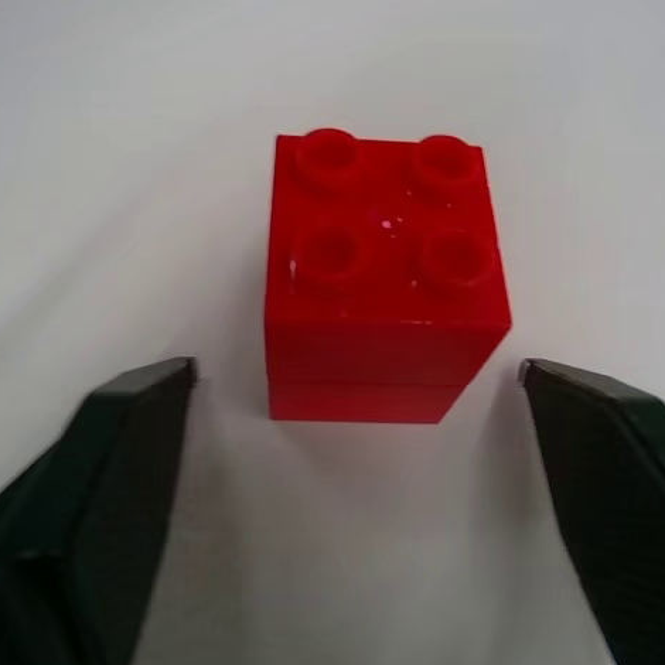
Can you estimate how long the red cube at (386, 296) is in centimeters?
I'd guess 4.7 cm.
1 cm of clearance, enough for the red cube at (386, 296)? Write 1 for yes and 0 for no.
0
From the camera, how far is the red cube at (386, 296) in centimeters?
That's 7.5 cm.
